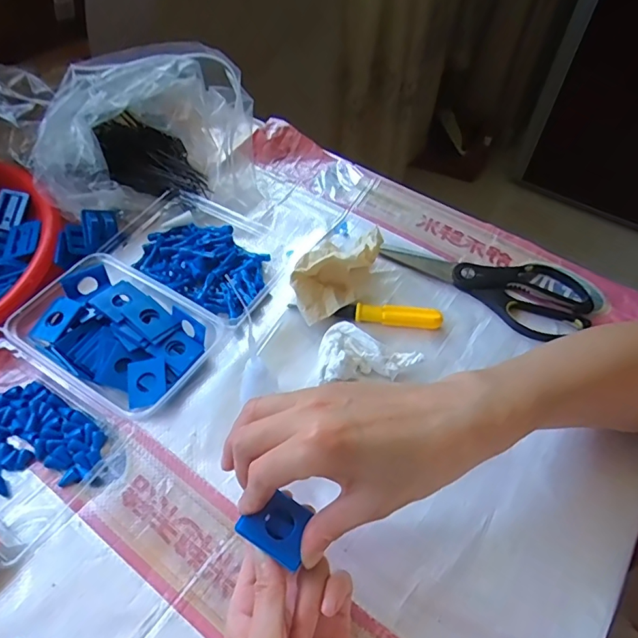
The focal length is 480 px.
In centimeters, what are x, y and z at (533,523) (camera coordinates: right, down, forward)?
(16.0, 15.2, 35.7)

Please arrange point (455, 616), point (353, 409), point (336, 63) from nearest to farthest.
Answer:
1. point (353, 409)
2. point (455, 616)
3. point (336, 63)

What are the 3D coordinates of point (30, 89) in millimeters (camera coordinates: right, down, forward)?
(-311, -247, 516)

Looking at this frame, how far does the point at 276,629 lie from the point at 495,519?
7.19 inches

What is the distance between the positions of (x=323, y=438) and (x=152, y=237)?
1.168 ft

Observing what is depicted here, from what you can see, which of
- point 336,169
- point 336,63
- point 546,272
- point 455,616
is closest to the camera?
point 455,616

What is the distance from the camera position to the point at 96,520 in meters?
0.355

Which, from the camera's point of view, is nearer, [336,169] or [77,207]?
[77,207]

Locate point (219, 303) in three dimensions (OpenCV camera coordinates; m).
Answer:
(-0.096, -0.015, 0.463)

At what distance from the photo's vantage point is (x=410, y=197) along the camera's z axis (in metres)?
0.576

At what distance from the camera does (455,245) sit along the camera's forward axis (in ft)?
1.740

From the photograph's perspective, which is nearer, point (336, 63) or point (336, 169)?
point (336, 169)

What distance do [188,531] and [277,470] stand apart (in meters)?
0.145

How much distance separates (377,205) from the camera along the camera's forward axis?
1.850 ft

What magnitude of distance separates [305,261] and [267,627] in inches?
12.31

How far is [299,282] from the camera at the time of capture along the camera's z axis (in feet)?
1.479

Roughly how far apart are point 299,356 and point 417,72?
1209 mm

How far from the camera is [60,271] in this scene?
466 mm

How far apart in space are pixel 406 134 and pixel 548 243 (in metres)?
0.949

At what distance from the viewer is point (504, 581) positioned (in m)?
0.333

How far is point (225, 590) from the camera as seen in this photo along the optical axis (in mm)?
327

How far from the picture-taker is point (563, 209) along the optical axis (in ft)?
6.216

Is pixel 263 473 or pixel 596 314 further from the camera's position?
pixel 596 314
